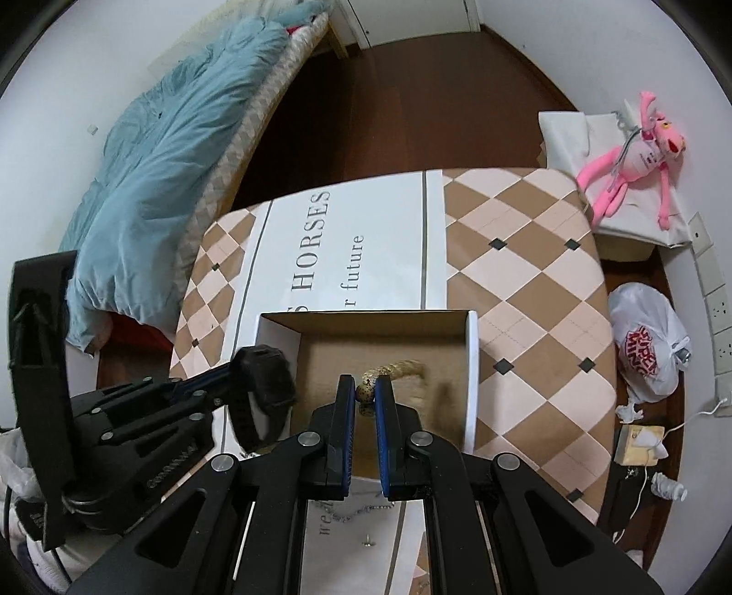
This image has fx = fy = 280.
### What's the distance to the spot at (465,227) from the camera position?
approximately 27.0 cm

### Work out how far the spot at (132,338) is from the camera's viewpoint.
approximately 61.9 cm

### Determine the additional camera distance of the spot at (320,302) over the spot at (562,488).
approximately 13.7 cm

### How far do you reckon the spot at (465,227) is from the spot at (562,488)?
approximately 27.1 cm

